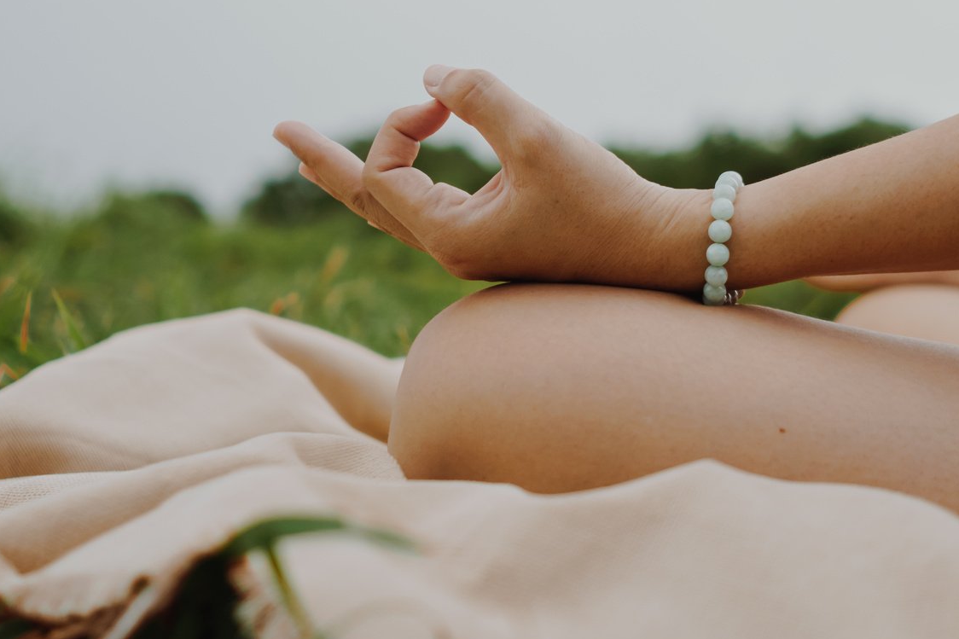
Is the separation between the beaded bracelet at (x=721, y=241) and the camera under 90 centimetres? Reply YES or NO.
YES

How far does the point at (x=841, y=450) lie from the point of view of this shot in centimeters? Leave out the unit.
48.1

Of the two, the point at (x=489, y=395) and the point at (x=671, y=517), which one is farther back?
point at (x=489, y=395)

